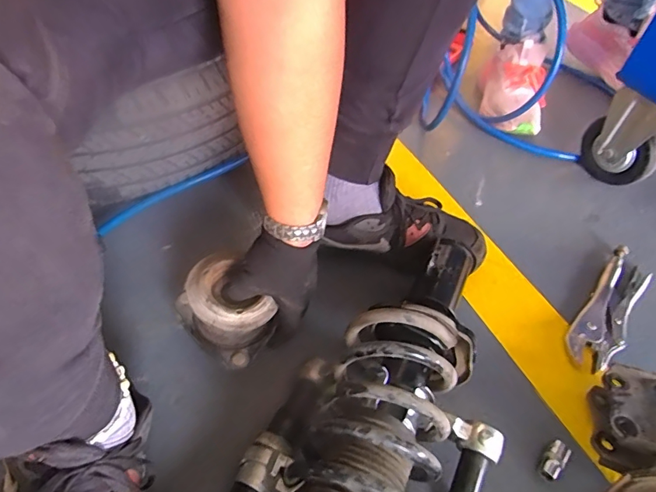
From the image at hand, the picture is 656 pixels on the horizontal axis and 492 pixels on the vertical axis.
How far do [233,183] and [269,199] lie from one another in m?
0.34

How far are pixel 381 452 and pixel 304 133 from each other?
276mm

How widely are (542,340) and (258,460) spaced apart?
0.39 m

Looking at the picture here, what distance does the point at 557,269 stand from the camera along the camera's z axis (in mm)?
685

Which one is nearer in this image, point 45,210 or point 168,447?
point 45,210

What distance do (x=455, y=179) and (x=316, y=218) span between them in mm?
410

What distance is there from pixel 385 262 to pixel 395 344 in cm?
21.5

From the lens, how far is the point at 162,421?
48.0cm

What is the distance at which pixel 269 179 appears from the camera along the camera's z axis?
403 millimetres

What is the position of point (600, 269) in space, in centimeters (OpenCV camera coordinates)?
(40.6, 3.4, 68.1)

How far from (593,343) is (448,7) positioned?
44.0cm

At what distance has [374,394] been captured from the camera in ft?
1.29

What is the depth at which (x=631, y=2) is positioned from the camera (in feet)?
2.94

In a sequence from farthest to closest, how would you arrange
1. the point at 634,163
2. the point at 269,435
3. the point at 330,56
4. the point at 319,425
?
the point at 634,163 > the point at 269,435 > the point at 319,425 > the point at 330,56

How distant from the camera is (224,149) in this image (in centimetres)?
68.1

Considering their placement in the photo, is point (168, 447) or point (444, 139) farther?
point (444, 139)

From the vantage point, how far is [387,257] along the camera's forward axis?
24.56 inches

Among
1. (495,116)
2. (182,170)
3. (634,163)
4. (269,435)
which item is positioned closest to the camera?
(269,435)

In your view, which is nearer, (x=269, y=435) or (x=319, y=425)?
(x=319, y=425)

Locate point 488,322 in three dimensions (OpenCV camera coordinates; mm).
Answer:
(209, 100, 597)

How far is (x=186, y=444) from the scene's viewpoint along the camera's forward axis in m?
0.47

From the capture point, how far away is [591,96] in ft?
3.19

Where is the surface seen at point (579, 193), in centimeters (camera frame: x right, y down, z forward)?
(43.0, -8.9, 77.9)
